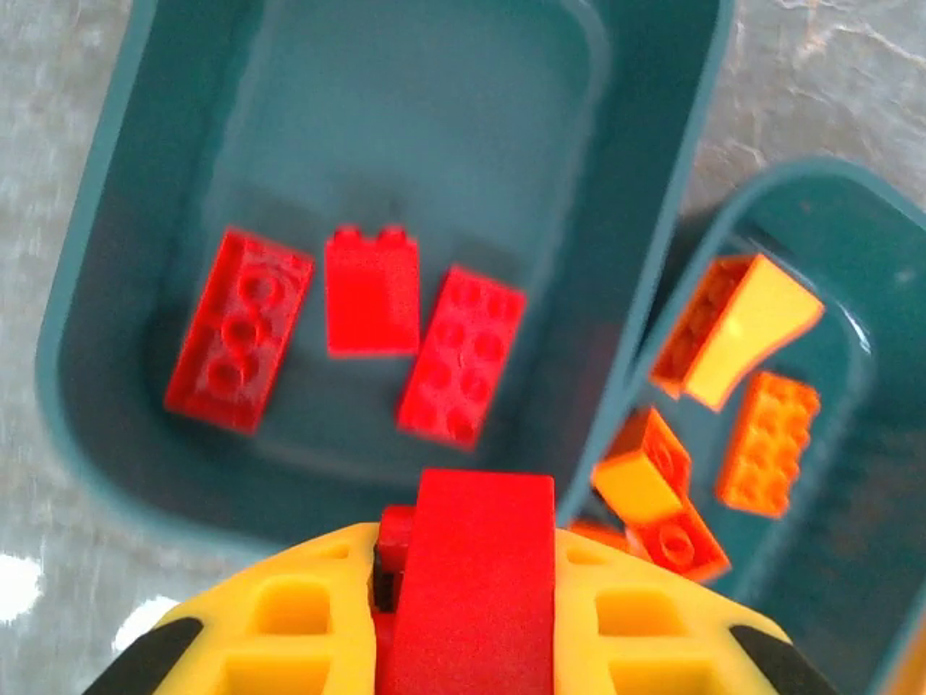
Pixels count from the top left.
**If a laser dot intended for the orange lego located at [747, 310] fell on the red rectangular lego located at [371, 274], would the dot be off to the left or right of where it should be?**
left

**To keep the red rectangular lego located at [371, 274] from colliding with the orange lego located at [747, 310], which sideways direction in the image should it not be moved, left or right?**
right

